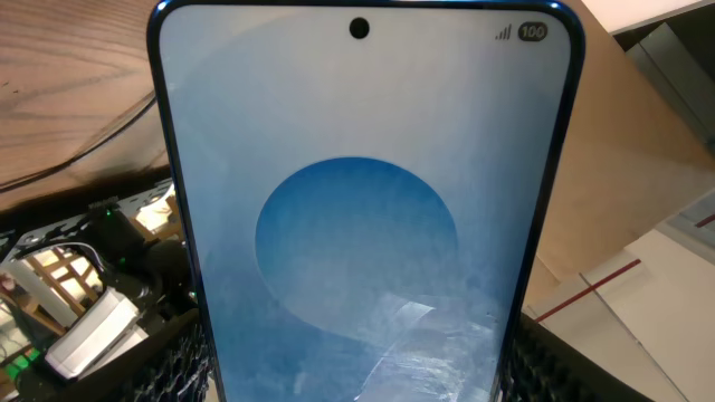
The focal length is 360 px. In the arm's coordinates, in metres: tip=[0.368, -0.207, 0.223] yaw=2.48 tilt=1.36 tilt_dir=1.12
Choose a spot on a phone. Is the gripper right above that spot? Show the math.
Phone: at (358, 212)
Where the gripper would land: (356, 329)
Error right in the image ≈ 0.025 m
Error up in the image ≈ 0.015 m
Image right, in the arm's axes = (cos(yaw), sin(yaw)) = (cos(2.48), sin(2.48)) = (-0.789, 0.614)
Image up, in the arm's axes = (-sin(yaw), cos(yaw)) = (-0.614, -0.789)
Move = error right × image right + error up × image up = 0.025 × (-0.789, 0.614) + 0.015 × (-0.614, -0.789) = (-0.029, 0.004) m
Target = tip + move = (0.368, -0.207) + (-0.029, 0.004) = (0.339, -0.203) m
Length of the move = √((-0.029)² + 0.004²) = 0.029 m
Lined up (within 0.02 m)? 0.029 ≥ 0.02, so no
